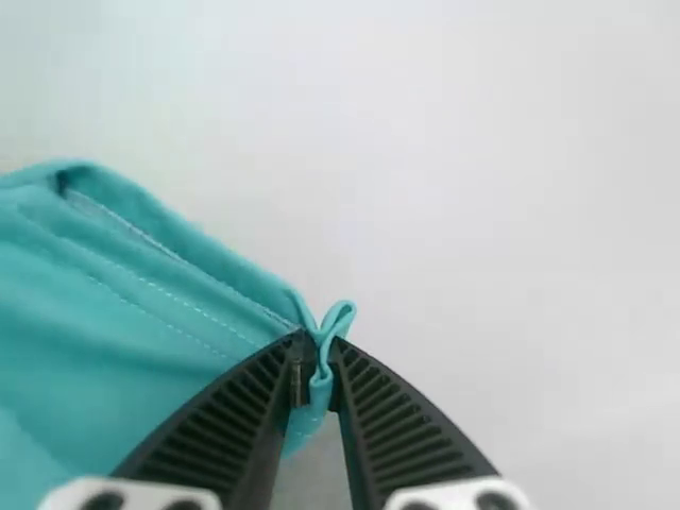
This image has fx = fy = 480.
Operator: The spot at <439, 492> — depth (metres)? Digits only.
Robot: 0.074
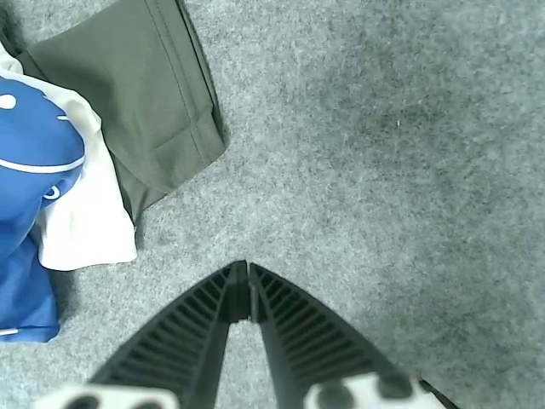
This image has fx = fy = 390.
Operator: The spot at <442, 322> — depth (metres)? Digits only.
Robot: 0.235
